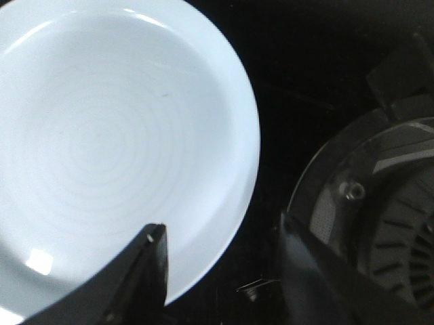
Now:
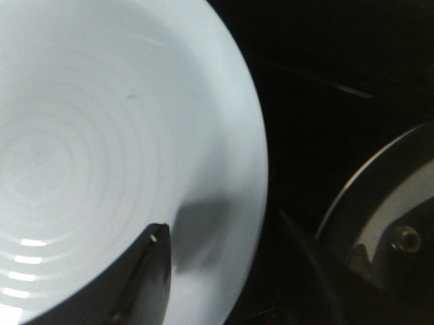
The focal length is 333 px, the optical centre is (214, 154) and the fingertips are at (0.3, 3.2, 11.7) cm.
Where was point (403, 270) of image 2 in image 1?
[353, 214]
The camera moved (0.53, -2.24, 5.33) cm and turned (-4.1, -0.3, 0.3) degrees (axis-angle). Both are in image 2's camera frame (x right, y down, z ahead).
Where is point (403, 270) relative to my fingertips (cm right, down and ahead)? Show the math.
Match in image 1: (353, 214)
Lens distortion: small
Corrected for the turn = (353, 214) rotated by (4.1, 0.3, -0.3) degrees = (354, 189)
Shift in y = 189 - 270 = -81 px
Pixels from centre = 189 - 154 = 35 px
Depth = (focal length * move down - pixels from centre * move ahead) / shift = (333 * (-2.24) - 35 * 5.33) / (-81) = (-745.92 - 186.55) / (-81) = -932.47 / (-81) = 11.5 cm
Right of the camera = (x - centre x) * depth / focal length = (403 - 214) * 11.5 / 333 = 6.5 cm
Down from the camera = (y - centre y) * depth / focal length = (270 - 154) * 11.5 / 333 = 4.0 cm
From the fingertips = (right, down, depth) - fingertips = (6.5, 4.0, 11.5) - (0.3, 3.2, 11.7) = (6.2, 0.8, -0.2) cm
Between the fingers? no
